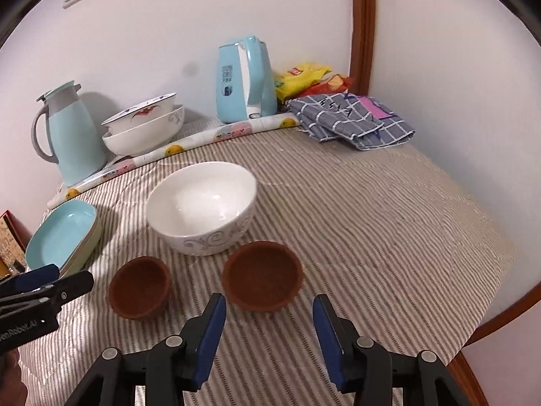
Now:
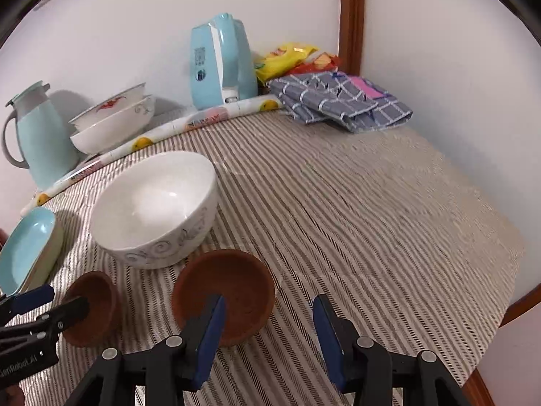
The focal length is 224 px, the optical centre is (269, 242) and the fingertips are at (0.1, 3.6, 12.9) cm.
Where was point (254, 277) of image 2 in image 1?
[286, 262]
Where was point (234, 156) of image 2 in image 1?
[260, 167]
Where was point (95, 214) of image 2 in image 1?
[149, 208]
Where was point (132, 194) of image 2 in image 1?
[181, 194]
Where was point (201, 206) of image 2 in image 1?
[248, 207]
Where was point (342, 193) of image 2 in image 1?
[350, 202]
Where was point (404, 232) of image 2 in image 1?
[400, 235]
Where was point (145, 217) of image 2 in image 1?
[194, 213]
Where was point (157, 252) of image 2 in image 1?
[212, 240]
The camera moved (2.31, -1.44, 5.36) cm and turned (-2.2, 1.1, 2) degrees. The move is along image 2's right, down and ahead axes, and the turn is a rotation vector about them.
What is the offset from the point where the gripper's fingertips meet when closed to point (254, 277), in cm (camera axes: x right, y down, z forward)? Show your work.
In image 1: (286, 262)
Lens distortion: small
With the camera's turn undone = (286, 262) rotated by (2.2, -1.1, -2) degrees = (282, 253)
Parallax in x = 282 - 254 = 28 px
Pixels from centre = 282 - 269 = 13 px
Depth = (focal length * move right - pixels from centre * move ahead) / parallax = (224 * 2.31 - 13 * 5.36) / 28 = (517.44 - 69.68) / 28 = 447.76 / 28 = 16.0 cm
Right of the camera = (x - centre x) * depth / focal length = (254 - 269) * 16.0 / 224 = -1.1 cm
Down from the camera = (y - centre y) * depth / focal length = (277 - 242) * 16.0 / 224 = 2.5 cm
From the fingertips = (right, down, depth) - fingertips = (-1.1, 2.5, 16.0) - (0.1, 3.6, 12.9) = (-1.2, -1.1, 3.1) cm
Would closing now pinch that exact spot? no
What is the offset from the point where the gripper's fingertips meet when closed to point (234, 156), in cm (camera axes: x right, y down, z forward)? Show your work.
In image 1: (260, 167)
Lens distortion: too large to triangulate
Depth ~ 29.0 cm
Right of the camera ~ -4.8 cm
Down from the camera ~ -11.8 cm
From the fingertips = (right, down, depth) - fingertips = (-4.8, -11.8, 29.0) - (0.1, 3.6, 12.9) = (-4.9, -15.4, 16.1) cm
Would closing now pinch that exact spot? no
